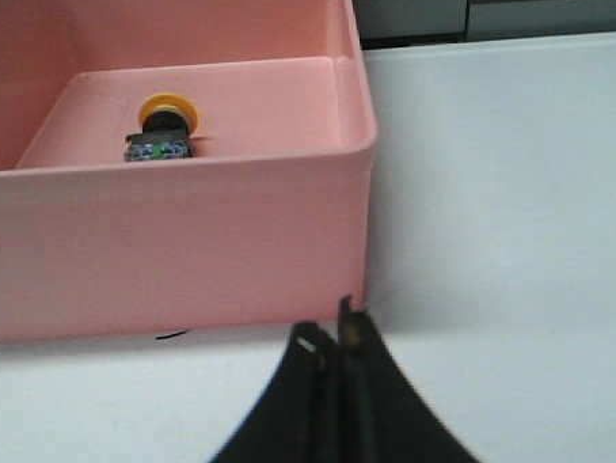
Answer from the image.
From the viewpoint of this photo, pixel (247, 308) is 12 inches away.
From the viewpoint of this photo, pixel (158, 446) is 11 inches away.
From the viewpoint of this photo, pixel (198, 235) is 11 inches away.
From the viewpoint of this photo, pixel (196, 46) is 21 inches away.
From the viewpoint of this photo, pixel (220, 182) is 10 inches away.
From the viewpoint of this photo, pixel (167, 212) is 11 inches away.
